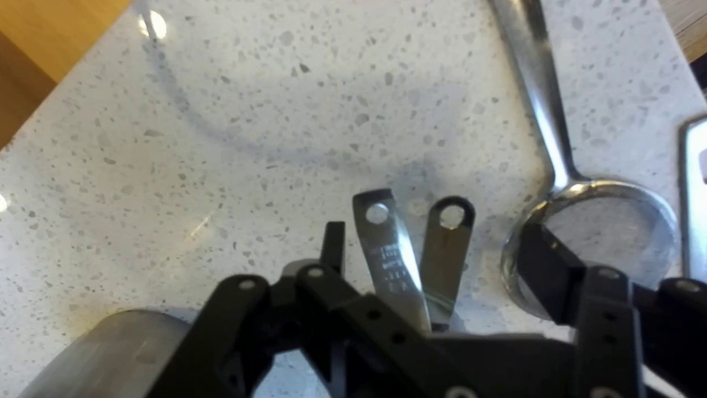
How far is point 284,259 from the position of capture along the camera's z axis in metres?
0.19

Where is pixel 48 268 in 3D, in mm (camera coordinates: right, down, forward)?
(-149, 34, 200)

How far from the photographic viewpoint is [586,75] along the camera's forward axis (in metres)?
0.15

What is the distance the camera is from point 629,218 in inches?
6.77

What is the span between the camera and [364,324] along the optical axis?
9.0 cm

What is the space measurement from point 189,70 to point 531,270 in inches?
5.96

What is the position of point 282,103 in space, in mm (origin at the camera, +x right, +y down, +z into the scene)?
(-28, -38, 162)

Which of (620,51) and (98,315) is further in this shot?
(98,315)

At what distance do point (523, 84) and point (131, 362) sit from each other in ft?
0.65

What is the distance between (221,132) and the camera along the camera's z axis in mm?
168

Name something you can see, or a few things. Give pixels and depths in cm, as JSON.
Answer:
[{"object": "round strainer", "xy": [598, 185], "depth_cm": 16.5}]

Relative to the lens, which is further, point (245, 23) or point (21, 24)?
point (21, 24)

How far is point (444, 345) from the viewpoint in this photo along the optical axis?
0.09m

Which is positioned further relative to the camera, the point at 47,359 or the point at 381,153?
the point at 47,359

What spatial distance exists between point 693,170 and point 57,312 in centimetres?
30.4

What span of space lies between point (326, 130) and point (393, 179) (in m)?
0.04

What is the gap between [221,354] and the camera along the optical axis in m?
0.09

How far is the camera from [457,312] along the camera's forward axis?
0.669 feet
